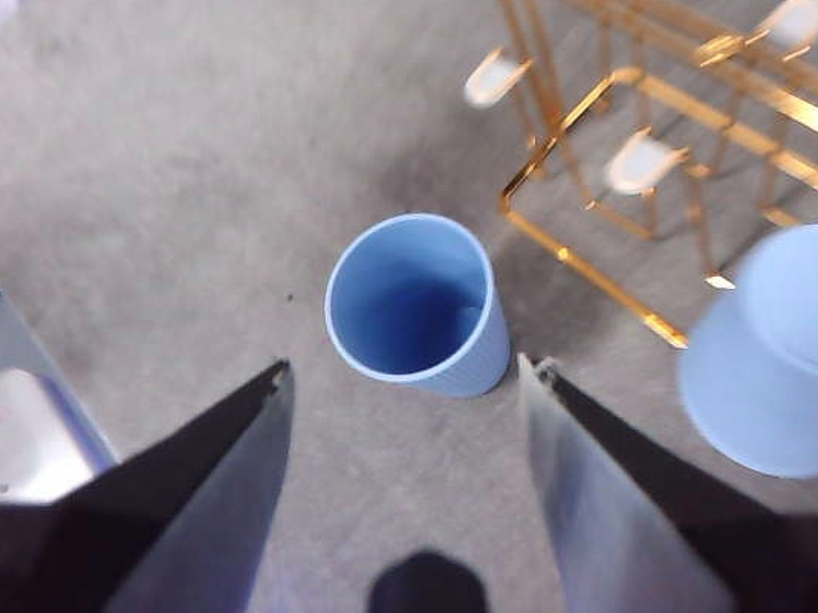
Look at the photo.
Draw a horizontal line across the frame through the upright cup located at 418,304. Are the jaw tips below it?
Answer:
Yes.
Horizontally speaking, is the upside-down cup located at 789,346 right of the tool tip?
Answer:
Yes.
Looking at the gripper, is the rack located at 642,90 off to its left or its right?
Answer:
Right.
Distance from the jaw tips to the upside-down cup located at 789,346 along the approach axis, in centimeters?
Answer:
Approximately 9.4 cm.
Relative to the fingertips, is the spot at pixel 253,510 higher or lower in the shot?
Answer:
Lower.
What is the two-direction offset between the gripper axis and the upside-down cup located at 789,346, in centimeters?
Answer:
Right by 12.0 cm, then down by 4.0 cm.
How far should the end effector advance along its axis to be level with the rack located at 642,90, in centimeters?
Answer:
Approximately 34.6 cm.
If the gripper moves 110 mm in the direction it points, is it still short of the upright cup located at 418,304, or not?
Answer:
Yes.
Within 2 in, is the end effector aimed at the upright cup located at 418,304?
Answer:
No.
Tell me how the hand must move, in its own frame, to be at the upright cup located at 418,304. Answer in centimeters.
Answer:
Left by 0.1 cm, then down by 10.9 cm, then forward by 26.3 cm.
